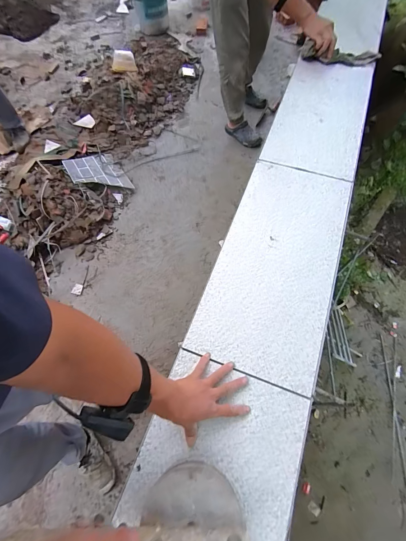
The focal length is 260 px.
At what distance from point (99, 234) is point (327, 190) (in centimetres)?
108.4

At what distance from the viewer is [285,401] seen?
51.2 cm

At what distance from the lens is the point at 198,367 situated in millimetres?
518

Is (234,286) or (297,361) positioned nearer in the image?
(297,361)

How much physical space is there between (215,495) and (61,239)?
50.08 inches

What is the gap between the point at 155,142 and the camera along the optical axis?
5.565 ft

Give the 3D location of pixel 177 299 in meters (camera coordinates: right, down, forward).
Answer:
(-0.118, 0.137, 1.223)

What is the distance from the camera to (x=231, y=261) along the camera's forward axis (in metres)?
0.629

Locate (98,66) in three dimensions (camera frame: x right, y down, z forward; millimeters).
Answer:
(-901, -1758, 2248)

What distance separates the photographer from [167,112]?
1838mm

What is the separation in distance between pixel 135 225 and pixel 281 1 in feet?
3.414

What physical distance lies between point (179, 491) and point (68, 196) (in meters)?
1.341

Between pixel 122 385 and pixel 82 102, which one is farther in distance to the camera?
pixel 82 102

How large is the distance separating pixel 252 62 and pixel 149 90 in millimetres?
751

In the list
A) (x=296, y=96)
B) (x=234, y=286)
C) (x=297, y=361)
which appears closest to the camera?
(x=297, y=361)

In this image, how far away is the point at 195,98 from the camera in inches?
78.15

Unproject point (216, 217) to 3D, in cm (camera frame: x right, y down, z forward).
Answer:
(7.5, -28.8, 141.3)

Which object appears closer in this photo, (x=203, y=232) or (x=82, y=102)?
(x=203, y=232)

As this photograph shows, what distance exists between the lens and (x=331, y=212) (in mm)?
677

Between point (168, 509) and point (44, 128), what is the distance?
2.140 metres

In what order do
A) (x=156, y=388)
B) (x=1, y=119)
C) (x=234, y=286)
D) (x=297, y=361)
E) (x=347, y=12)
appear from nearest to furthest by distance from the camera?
(x=156, y=388), (x=297, y=361), (x=234, y=286), (x=347, y=12), (x=1, y=119)

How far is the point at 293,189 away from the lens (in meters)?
0.719

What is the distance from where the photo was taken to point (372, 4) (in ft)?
3.835
